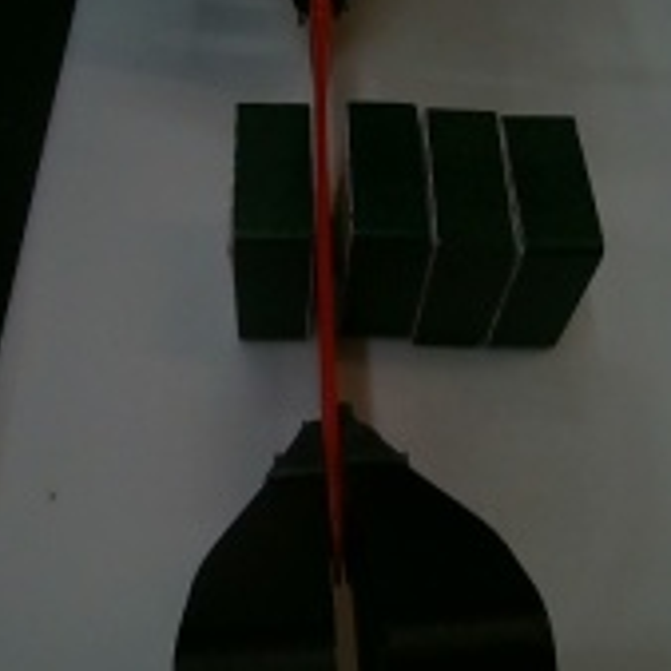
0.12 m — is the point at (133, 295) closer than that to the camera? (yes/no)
no
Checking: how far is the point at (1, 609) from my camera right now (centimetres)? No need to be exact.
From where the picture was taken, the point at (1, 609) is about 14 cm away.
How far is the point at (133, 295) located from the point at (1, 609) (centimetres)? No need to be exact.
In the real scene, the point at (133, 295) and the point at (1, 609) are separated by 7 cm, point to point.
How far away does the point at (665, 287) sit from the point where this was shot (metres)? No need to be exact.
The point at (665, 287) appears at a camera distance of 0.19 m.
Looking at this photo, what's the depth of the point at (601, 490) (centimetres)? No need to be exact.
Looking through the camera, the point at (601, 490) is about 16 cm away.
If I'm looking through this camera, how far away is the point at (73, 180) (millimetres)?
The range from the camera to the point at (73, 180) is 184 mm.
